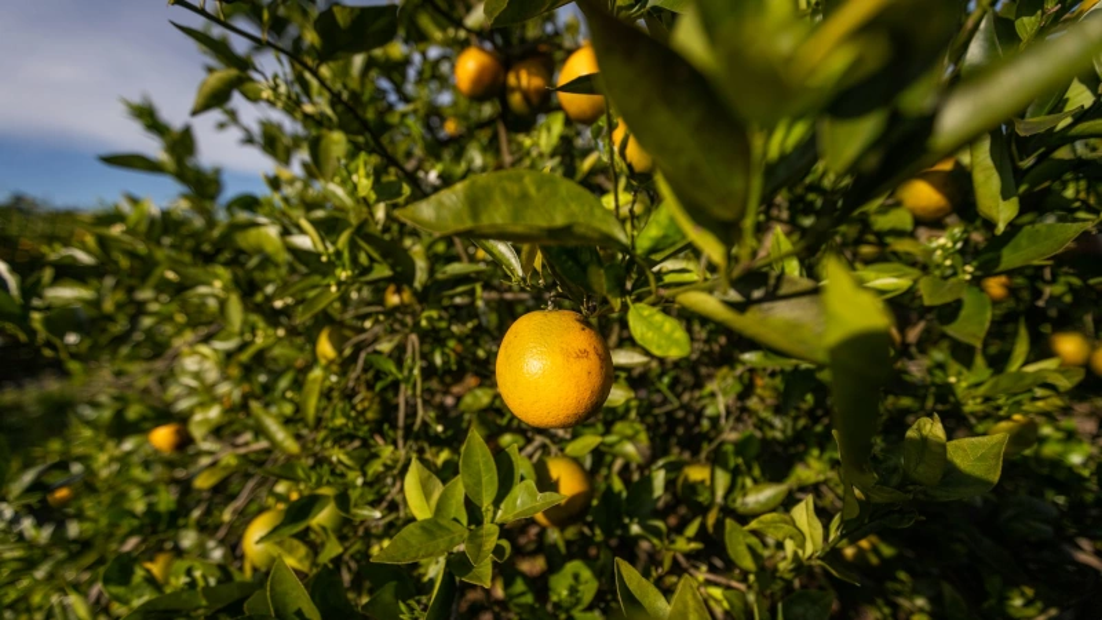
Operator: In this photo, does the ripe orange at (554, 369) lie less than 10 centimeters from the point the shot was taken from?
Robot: No.
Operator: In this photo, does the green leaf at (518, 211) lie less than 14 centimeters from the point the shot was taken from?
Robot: No.
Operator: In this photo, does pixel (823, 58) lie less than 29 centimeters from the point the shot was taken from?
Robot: Yes.
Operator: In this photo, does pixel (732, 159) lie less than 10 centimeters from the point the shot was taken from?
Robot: No.
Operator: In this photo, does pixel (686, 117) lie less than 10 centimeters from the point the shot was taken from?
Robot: No.
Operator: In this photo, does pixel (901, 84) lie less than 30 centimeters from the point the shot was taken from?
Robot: Yes.
